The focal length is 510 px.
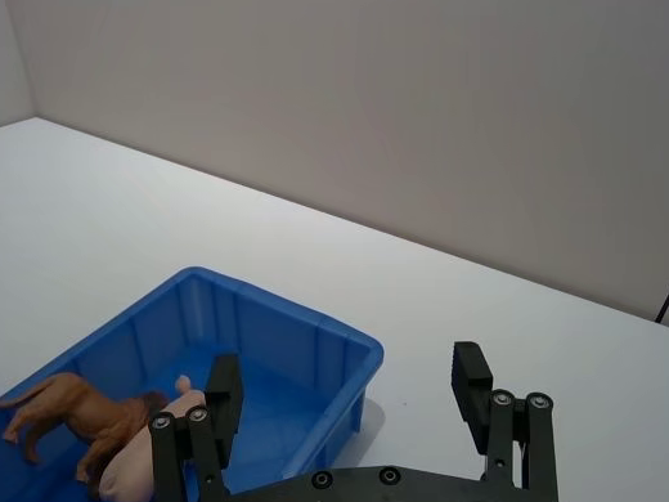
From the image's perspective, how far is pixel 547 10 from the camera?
414mm

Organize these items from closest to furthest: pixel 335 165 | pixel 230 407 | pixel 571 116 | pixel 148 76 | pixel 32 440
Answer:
pixel 230 407 → pixel 32 440 → pixel 571 116 → pixel 335 165 → pixel 148 76

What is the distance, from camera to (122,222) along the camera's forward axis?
0.595 metres

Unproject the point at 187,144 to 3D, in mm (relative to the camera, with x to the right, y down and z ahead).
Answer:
(-209, -151, 713)

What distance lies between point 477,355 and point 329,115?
45.3cm

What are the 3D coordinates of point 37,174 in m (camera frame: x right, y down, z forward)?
(-0.403, -0.104, 0.679)

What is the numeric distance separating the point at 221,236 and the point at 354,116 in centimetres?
20.2

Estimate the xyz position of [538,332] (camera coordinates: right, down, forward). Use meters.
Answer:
(0.187, 0.075, 0.466)

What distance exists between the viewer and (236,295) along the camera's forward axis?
0.389m

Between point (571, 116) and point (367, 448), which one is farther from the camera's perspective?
point (571, 116)

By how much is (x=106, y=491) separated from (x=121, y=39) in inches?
23.77

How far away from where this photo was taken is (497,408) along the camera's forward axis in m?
0.145

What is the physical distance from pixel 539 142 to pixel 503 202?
0.073m

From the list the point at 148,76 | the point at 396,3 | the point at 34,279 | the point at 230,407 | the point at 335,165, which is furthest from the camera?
the point at 148,76

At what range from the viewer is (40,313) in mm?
468

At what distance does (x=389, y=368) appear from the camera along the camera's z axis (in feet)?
1.392

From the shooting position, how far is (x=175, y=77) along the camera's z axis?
2.178 ft

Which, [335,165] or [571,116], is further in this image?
[335,165]

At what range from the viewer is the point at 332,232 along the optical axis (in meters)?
0.593

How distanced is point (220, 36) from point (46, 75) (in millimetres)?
394

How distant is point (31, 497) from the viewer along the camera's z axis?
0.318 meters

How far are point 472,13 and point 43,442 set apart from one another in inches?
18.55

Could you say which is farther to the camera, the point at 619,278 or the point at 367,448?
the point at 619,278
